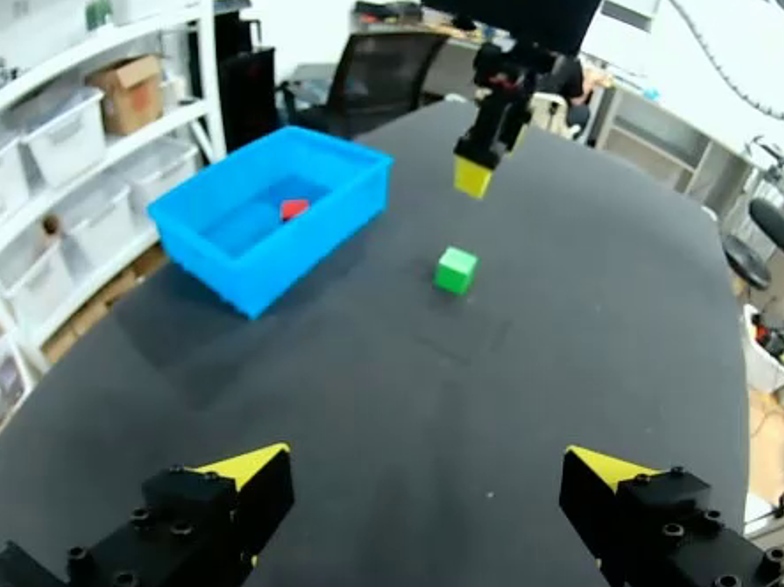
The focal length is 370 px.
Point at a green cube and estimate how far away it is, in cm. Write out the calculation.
Position in the image: (455, 266)
Edge pixels: (448, 291), (464, 251)
Apparent span = sqrt((464 - 448)^2 + (291 - 251)^2) = 43 px
Physical span: about 4.2 cm
Distance = focal length * physical span / apparent span = 370 * 4.2 / 43 = 36.1 cm
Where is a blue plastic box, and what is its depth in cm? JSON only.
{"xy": [220, 225], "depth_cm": 38.1}
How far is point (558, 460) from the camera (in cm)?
26.7
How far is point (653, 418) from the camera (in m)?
0.302
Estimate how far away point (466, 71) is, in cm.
243.1
